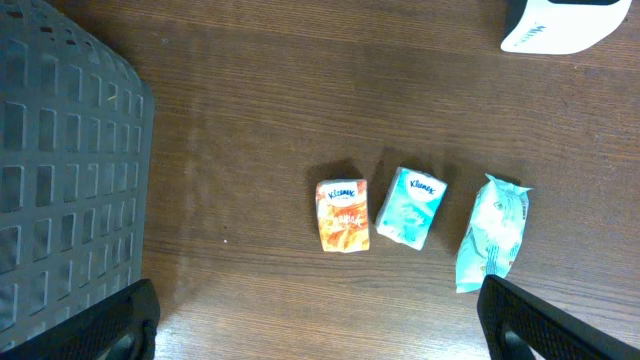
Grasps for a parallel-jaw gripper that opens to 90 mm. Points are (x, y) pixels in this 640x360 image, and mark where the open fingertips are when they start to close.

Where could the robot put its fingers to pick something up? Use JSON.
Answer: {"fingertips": [[338, 174], [342, 254]]}

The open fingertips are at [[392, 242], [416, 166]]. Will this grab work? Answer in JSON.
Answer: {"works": true}

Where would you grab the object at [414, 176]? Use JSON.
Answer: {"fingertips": [[375, 192], [437, 217]]}

